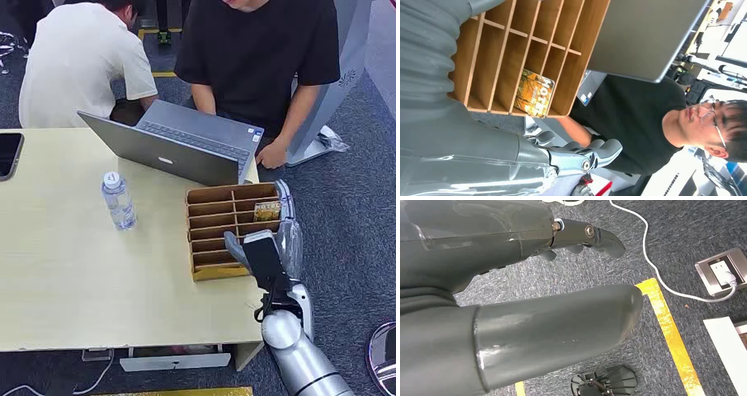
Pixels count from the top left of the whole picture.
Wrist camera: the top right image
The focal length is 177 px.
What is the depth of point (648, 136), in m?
0.699
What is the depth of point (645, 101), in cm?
73.6
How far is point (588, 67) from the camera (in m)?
0.258
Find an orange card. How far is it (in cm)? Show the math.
Position in the image: (533, 92)
Opposite edges: (527, 114), (539, 75)
Apparent size = √((539 − 527)² + (114 − 75)²) = 41 px
Physical size ≈ 5.5 cm
Distance from the camera = focal length × physical size / apparent size = 177 × 5.5 / 41 = 23.7 cm
